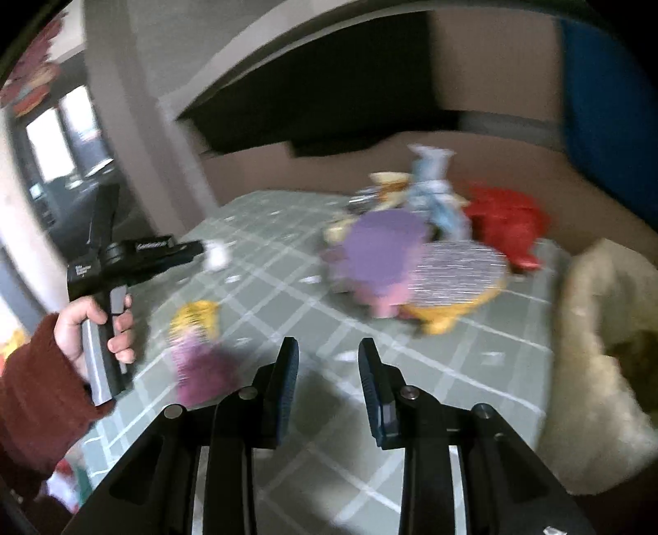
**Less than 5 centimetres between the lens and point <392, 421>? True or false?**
false

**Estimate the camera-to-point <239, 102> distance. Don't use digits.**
forty centimetres

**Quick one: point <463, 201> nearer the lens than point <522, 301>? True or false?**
false

